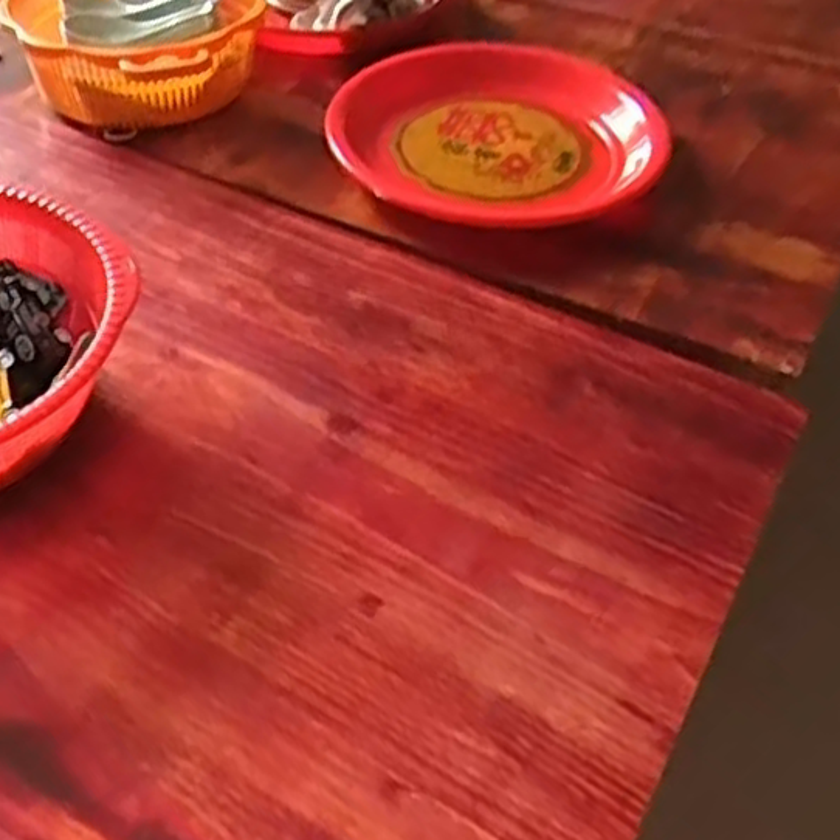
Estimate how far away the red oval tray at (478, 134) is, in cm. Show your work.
Endpoints: (324, 139), (673, 139)
Real size ≈ 27.1 cm
Size in the image = 673 - 324 = 349 px
Focal length ≈ 1020 px
Depth = focal length * real size / size in the image = 1020 * 27.1 / 349 = 79.2 cm
